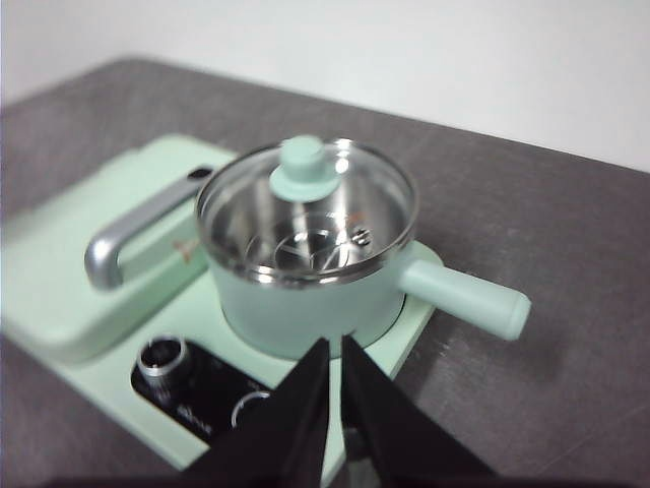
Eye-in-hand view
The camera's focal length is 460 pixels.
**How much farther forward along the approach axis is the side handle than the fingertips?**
15.8 centimetres

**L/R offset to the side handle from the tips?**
right: 8.5 centimetres

